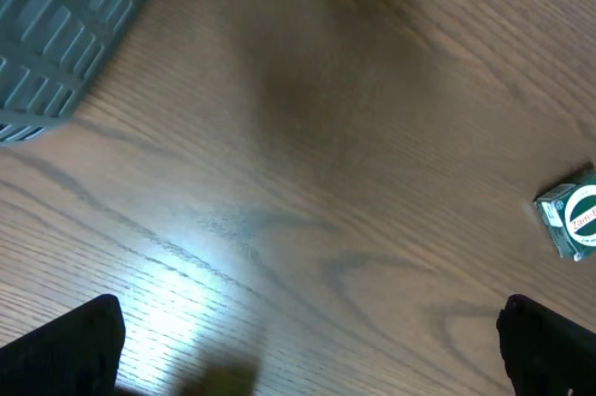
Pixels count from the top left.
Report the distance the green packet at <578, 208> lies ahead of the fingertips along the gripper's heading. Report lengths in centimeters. 23.4
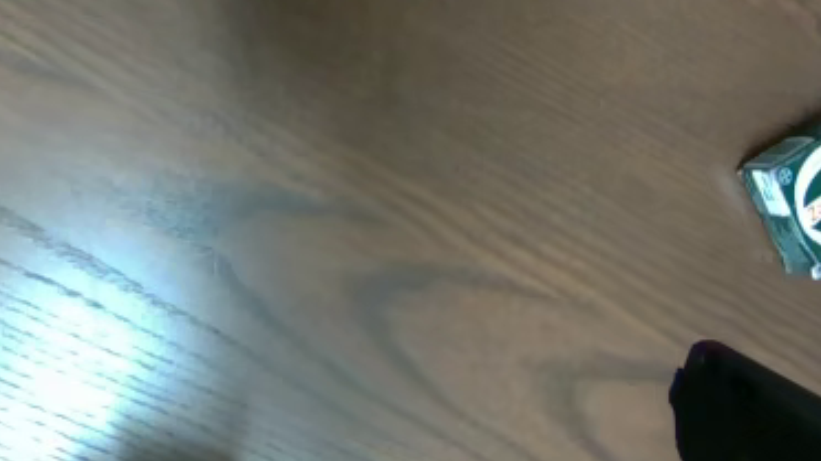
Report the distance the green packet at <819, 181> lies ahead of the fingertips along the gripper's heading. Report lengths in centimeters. 23.4
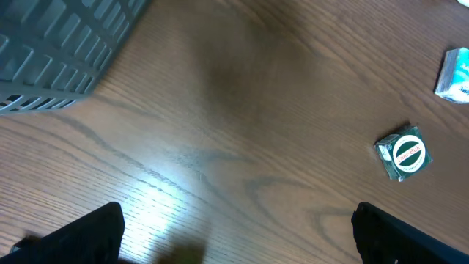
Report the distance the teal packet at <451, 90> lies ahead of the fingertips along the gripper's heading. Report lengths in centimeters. 27.9
